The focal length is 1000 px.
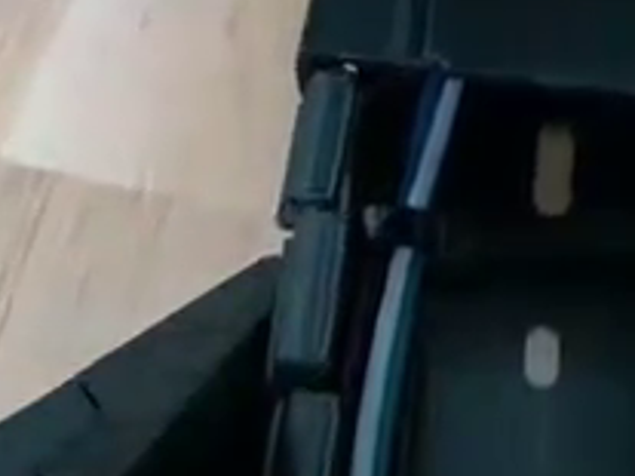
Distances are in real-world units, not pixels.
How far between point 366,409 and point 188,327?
1.8 cm

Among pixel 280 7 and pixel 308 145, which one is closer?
pixel 308 145

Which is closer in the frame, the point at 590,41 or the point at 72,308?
the point at 590,41

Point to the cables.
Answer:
(388,348)

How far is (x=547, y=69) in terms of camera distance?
8.3cm

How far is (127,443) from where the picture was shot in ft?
0.226

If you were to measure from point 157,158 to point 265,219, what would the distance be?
1.8cm

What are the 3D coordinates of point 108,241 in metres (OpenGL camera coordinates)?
(-0.026, 0.000, -0.134)

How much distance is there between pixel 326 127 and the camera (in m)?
0.086

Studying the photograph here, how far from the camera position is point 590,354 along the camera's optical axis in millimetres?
94

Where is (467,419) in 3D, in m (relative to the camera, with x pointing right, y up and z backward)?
(0.014, -0.017, -0.093)

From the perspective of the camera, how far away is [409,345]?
85 mm

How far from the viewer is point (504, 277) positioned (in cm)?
9.5

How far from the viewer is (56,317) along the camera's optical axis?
0.131 metres

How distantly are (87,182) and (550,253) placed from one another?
0.227 ft

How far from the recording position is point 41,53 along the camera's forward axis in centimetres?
14.7

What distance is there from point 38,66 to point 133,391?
0.082m
